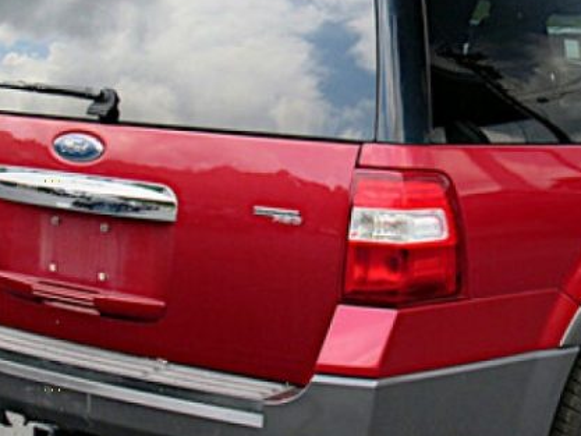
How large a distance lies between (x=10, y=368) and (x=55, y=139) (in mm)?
639

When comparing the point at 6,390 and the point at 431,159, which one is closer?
the point at 431,159

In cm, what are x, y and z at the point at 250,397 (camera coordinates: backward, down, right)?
(-288, 44, -10)

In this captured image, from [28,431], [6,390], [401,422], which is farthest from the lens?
[28,431]

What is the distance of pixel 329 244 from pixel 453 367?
44cm

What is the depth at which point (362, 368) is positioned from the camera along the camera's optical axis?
274 centimetres

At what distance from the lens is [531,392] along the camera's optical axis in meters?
3.04

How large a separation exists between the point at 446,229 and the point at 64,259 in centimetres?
108

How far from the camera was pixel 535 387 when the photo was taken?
10.00 feet

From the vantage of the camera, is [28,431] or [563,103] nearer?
[563,103]

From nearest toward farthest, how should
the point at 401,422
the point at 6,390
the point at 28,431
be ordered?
the point at 401,422 < the point at 6,390 < the point at 28,431

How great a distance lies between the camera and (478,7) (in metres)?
3.04

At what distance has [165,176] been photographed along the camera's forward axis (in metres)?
3.04

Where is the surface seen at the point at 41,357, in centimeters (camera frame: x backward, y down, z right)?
(-328, 38, -67)

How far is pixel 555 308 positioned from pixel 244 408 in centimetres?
88

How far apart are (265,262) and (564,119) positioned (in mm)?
986

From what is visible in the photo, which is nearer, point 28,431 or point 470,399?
point 470,399

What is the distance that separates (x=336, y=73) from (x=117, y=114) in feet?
2.12

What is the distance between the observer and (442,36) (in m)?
2.92

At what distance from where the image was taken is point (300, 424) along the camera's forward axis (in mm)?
2793

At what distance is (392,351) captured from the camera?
2.75m

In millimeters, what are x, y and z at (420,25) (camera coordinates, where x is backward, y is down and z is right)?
(-2873, -482, 323)

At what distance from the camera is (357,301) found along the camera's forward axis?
2774 mm
